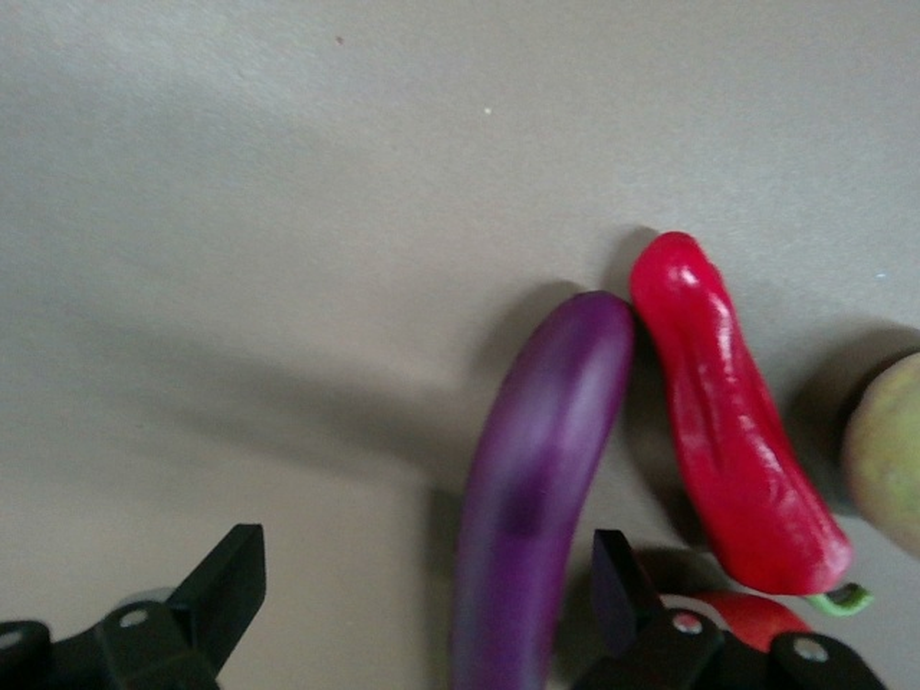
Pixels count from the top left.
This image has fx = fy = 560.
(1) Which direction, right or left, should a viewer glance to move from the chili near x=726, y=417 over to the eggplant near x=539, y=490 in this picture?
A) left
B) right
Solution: A)
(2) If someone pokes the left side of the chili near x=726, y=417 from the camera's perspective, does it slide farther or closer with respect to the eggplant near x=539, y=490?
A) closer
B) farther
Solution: B)
